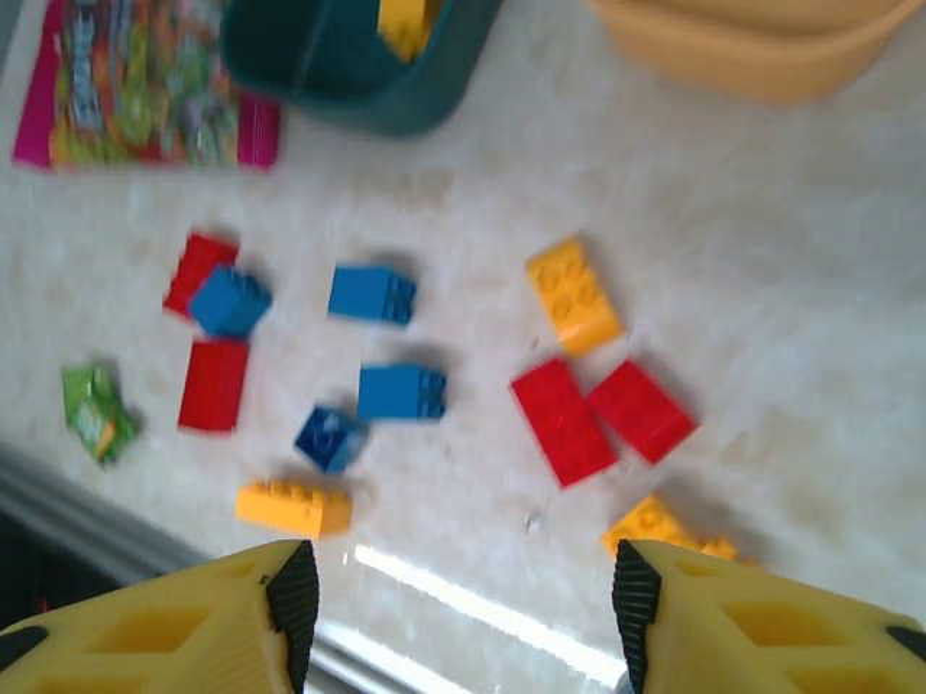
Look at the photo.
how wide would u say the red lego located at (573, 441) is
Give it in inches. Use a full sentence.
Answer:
The real width of the red lego located at (573, 441) is roughly 1.2 inches.
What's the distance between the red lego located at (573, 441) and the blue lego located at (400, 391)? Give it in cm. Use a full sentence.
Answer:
Between the red lego located at (573, 441) and the blue lego located at (400, 391), the distance is 9.8 centimeters.
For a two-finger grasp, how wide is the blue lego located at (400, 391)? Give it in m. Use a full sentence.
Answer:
The width across the blue lego located at (400, 391) works out to 0.030 meters.
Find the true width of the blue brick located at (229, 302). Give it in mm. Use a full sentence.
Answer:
The blue brick located at (229, 302) has a width of 42 millimeters.
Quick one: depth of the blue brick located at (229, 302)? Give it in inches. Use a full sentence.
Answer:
The distance between the lens and the blue brick located at (229, 302) is 14.7 inches.
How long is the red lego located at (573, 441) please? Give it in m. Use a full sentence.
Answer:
The longest visible dimension of the red lego located at (573, 441) is 0.062 meters.
